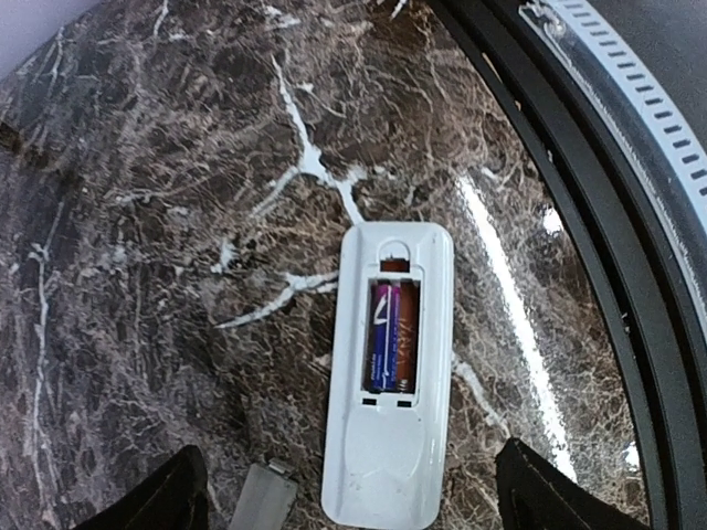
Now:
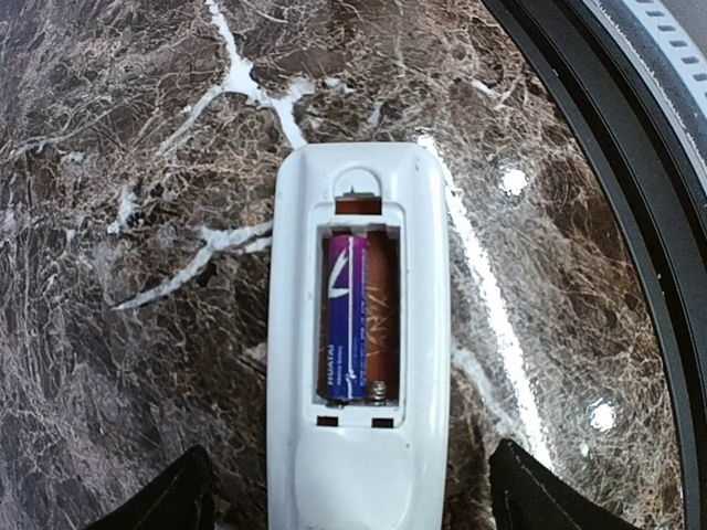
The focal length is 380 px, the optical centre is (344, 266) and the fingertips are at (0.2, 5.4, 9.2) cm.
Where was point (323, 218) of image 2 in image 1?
[372, 273]
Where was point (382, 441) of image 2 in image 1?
[403, 415]
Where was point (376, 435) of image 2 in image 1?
[399, 411]
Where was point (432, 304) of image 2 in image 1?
[439, 331]
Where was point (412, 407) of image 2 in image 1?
[423, 395]
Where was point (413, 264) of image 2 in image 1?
[428, 305]
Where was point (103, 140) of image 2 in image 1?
[204, 200]
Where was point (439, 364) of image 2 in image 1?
[442, 369]
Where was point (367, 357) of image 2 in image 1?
[397, 363]
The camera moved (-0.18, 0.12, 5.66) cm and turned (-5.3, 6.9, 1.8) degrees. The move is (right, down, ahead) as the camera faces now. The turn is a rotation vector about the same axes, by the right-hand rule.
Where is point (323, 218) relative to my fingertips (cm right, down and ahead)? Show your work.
In image 1: (372, 273)
Lens distortion: small
Without the rotation = (372, 273) rotated by (5.3, -6.9, -1.8) degrees = (326, 238)
Shift in y = 238 - 218 = 20 px
Pixels from centre = 238 - 266 = -28 px
Depth = (focal length · move down - pixels from centre · move ahead) / shift = (380 · 0.12 - (-28) · 5.66) / 20 = (45.6 - (-158.48)) / 20 = 204.08 / 20 = 10.2 cm
Right of the camera = (x - centre x) · depth / focal length = (323 - 344) · 10.2 / 380 = -0.6 cm
Down from the camera = (y - centre y) · depth / focal length = (218 - 266) · 10.2 / 380 = -1.3 cm
From the fingertips = (right, down, depth) - fingertips = (-0.6, -1.3, 10.2) - (0.2, 5.4, 9.2) = (-0.8, -6.7, 1.0) cm
Would the fingertips close on that exact spot? no
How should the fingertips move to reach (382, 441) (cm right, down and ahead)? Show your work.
In image 1: (403, 415)
Lens distortion: noticeable, but triangulation still works here
Without the rotation = (403, 415) rotated by (5.3, -6.9, -1.8) degrees = (360, 373)
Shift in y = 373 - 441 = -68 px
Pixels from centre = 373 - 266 = 107 px
Depth = (focal length · move down - pixels from centre · move ahead) / shift = (380 · 0.12 - 107 · 5.66) / (-68) = (45.6 - 605.62) / (-68) = -560.02 / (-68) = 8.2 cm
Right of the camera ≈ 0.9 cm
Down from the camera ≈ 4.1 cm
From the fingertips = (right, down, depth) - fingertips = (0.9, 4.1, 8.2) - (0.2, 5.4, 9.2) = (0.7, -1.3, -1.0) cm
Would the fingertips close on that exact spot? maybe
